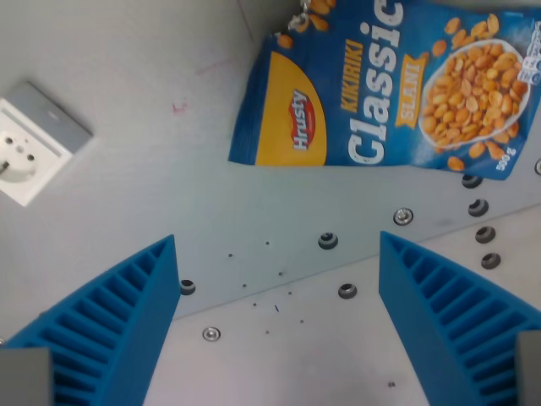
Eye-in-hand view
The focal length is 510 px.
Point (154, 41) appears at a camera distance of 38.4 centimeters.
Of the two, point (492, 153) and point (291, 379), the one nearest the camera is point (492, 153).
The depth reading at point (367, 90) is 37.6 centimeters.
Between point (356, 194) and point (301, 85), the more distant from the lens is point (356, 194).
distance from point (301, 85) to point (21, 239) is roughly 28.4 centimeters
